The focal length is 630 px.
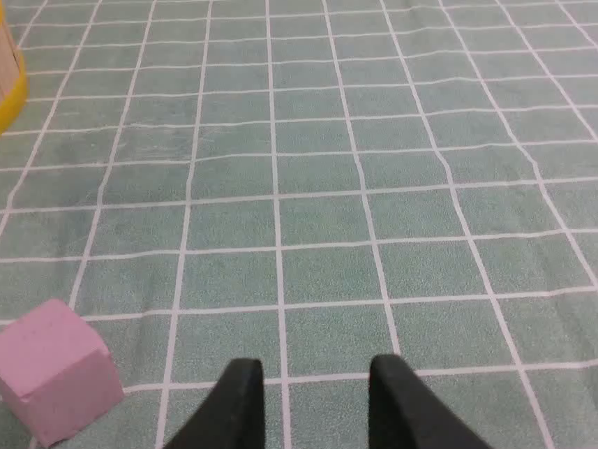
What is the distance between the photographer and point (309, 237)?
321 millimetres

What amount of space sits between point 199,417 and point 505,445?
17.6cm

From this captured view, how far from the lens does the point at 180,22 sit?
0.520 metres

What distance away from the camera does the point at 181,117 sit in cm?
41.1

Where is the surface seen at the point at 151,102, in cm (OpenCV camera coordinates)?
(-9.9, -8.2, 42.6)

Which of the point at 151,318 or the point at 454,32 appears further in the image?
the point at 454,32

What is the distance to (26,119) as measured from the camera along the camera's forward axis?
41.2 centimetres

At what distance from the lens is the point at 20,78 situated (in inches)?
16.81

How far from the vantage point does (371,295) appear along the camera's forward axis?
289mm

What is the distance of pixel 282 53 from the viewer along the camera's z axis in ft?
1.561

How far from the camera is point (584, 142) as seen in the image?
378 mm

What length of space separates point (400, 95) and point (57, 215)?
230 millimetres

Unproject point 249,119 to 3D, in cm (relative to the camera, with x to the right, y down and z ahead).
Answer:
(-3.2, -6.8, 40.7)

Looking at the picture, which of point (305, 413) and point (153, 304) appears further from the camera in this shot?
point (153, 304)

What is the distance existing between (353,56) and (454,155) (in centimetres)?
13.7

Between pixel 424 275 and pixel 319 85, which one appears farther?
pixel 319 85

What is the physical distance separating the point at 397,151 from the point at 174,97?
0.519 feet

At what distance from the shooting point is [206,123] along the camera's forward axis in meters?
0.404

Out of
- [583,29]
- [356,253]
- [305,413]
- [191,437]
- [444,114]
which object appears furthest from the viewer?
[583,29]

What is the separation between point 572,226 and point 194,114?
0.236m

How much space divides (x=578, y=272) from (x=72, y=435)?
0.231 meters

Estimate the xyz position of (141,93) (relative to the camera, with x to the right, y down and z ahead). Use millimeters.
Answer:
(-107, -90, 435)

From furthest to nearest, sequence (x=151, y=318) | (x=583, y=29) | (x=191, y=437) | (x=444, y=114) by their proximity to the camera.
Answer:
1. (x=583, y=29)
2. (x=444, y=114)
3. (x=151, y=318)
4. (x=191, y=437)
